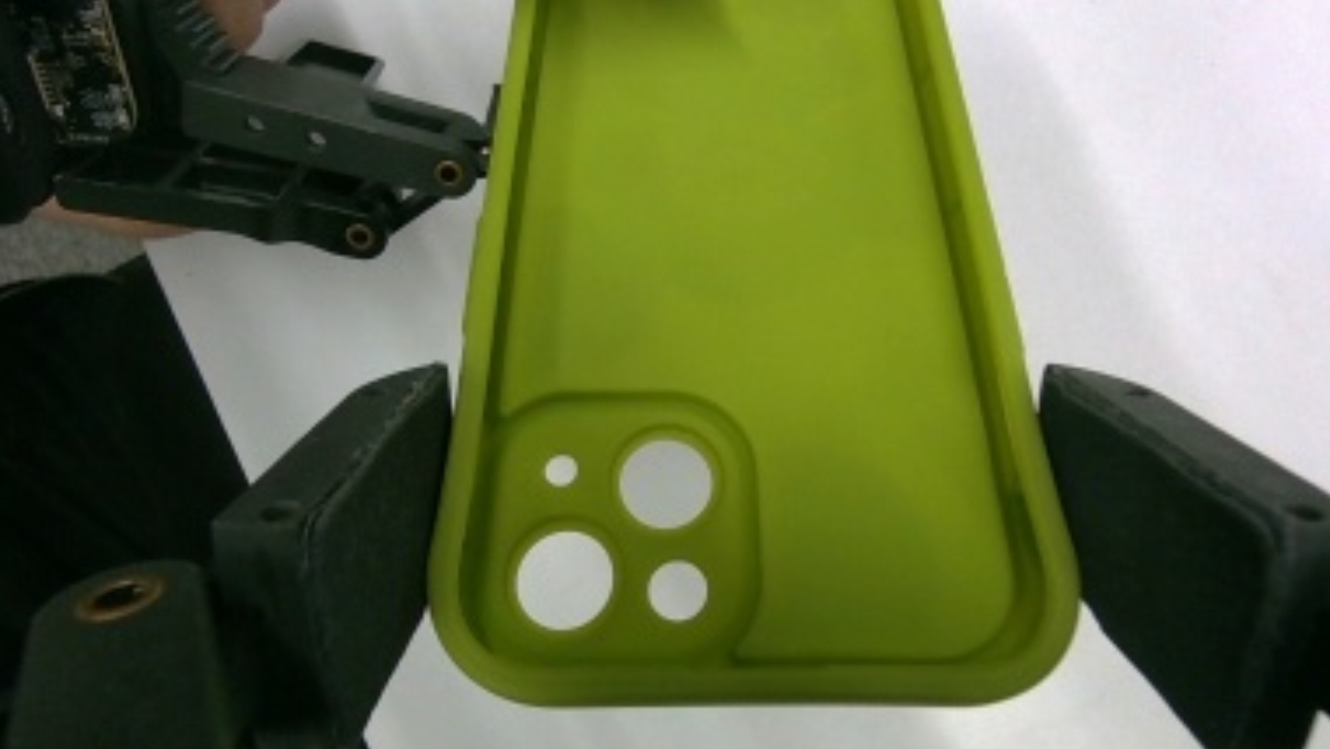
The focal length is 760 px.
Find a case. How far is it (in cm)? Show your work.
Position in the image: (740, 292)
Endpoints: (467, 323), (1016, 323)
Apparent span = 1016 − 467 = 549 px
Real span ≈ 6.7 cm
Depth = focal length × real span / apparent span = 760 × 6.7 / 549 = 9.3 cm
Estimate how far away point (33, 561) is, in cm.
30.5
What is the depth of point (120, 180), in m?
0.130
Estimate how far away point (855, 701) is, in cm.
7.7
